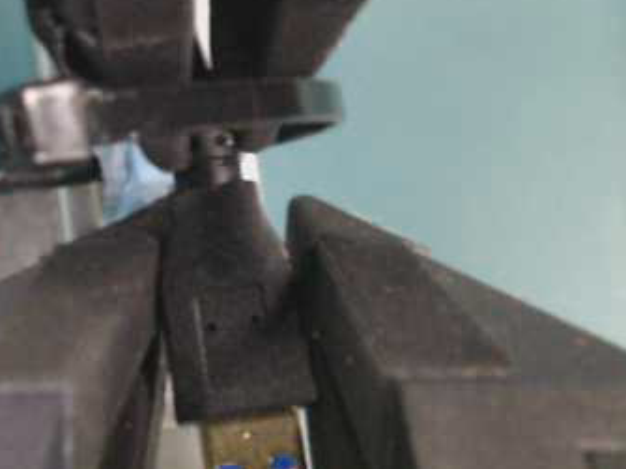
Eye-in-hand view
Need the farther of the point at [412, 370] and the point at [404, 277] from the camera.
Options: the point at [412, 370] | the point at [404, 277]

the point at [404, 277]

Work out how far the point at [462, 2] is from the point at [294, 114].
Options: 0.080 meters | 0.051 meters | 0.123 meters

0.123 meters

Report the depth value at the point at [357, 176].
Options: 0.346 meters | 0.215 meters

0.215 meters

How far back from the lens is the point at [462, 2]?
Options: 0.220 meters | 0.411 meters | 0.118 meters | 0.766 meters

0.220 meters

